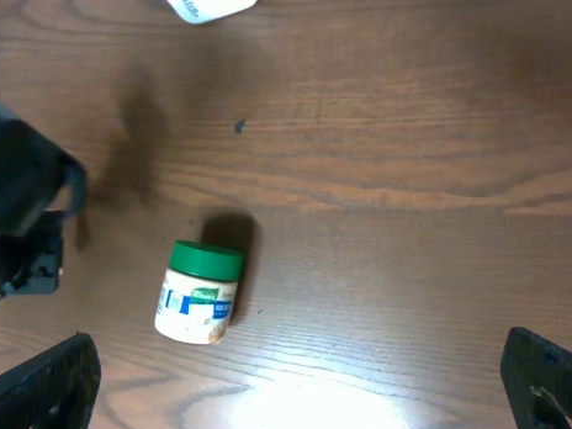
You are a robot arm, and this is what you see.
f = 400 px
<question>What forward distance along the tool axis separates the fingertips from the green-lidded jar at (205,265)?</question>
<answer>9.0 in</answer>
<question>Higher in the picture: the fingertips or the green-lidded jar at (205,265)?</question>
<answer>the green-lidded jar at (205,265)</answer>
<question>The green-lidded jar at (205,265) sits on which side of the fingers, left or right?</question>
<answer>left</answer>
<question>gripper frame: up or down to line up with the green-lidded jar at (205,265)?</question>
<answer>down</answer>
